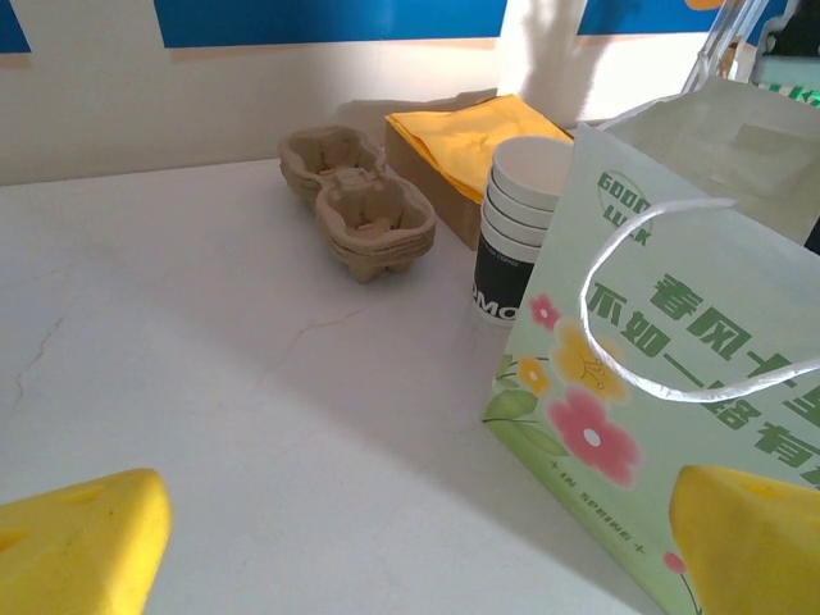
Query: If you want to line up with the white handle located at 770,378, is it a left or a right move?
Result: right
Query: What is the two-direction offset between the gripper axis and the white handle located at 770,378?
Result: right: 0.134 m; down: 0.034 m
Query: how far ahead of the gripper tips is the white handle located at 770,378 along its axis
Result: 0.090 m
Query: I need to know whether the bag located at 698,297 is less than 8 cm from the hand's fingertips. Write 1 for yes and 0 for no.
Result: 0
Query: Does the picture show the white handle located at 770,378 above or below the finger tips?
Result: above
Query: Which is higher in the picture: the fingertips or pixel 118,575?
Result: the fingertips
